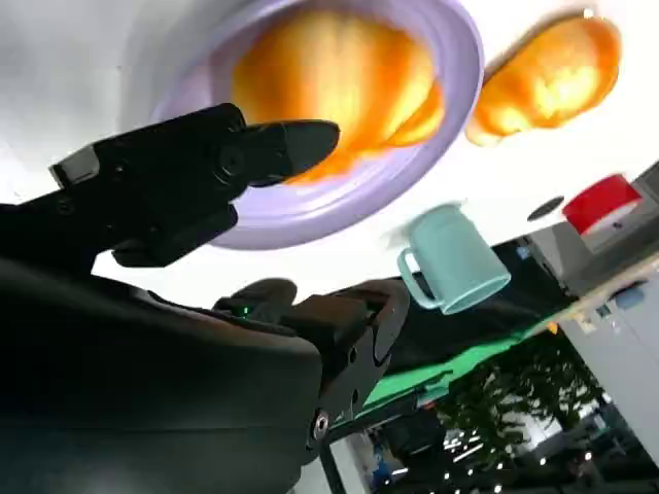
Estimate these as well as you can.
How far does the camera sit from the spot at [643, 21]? ~297 millimeters
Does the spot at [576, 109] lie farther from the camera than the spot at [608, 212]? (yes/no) No
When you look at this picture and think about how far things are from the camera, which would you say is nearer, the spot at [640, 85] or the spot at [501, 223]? The spot at [640, 85]
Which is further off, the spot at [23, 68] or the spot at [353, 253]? The spot at [353, 253]
